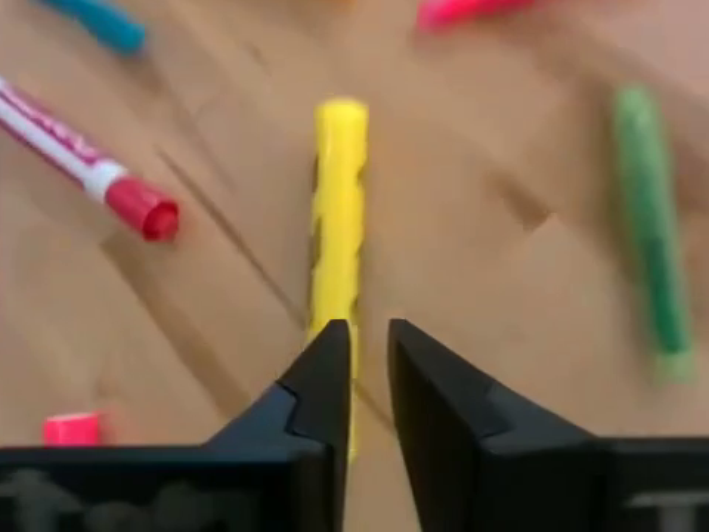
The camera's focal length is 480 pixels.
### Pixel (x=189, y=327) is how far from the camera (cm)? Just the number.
18.1

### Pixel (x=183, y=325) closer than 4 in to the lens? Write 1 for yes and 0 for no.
0

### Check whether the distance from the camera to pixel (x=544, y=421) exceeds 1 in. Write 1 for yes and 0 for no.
1

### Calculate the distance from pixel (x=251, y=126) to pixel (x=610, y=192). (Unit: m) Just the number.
0.130

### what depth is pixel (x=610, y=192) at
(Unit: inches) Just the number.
6.2

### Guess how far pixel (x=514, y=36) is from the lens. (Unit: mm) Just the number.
171

